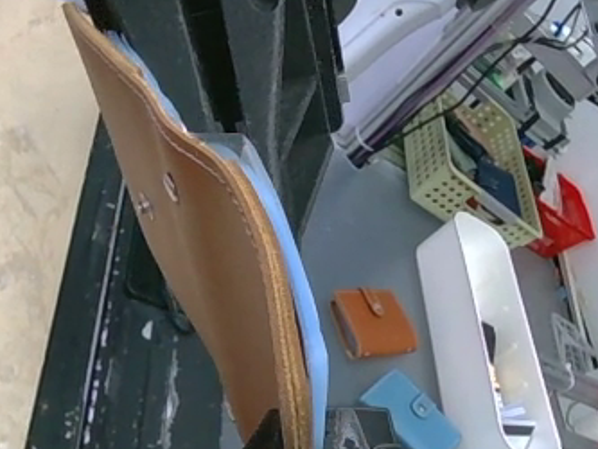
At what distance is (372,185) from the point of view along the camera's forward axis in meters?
0.96

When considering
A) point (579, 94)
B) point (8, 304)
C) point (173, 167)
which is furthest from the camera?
point (579, 94)

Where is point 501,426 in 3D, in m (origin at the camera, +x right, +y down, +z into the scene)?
(0.209, 0.208, 0.688)

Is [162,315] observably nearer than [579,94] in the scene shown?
Yes

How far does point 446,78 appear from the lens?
0.88 meters

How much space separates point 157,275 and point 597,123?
3.22 m

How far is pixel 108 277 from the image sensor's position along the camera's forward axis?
0.61 m

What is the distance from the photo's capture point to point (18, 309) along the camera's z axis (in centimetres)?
54.4

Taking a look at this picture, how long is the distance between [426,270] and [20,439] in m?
0.55

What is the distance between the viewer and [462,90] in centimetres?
116.8

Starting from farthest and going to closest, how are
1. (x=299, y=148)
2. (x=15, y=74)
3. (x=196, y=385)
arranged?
(x=15, y=74), (x=196, y=385), (x=299, y=148)

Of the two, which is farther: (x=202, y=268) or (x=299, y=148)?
(x=299, y=148)

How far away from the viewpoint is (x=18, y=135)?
2.119 feet

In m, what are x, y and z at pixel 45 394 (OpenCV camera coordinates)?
(-0.186, 0.126, 0.517)

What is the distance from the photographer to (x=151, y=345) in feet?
1.94

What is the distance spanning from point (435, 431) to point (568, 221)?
2616 millimetres

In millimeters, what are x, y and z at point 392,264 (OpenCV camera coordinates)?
(119, 52, 879)

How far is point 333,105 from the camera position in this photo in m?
0.24

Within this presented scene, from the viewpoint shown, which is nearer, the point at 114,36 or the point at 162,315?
the point at 114,36

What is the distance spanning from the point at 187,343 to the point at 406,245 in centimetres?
40.3

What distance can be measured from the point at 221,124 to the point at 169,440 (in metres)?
0.41

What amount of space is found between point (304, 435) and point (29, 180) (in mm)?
569

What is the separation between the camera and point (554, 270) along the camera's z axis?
3148 millimetres
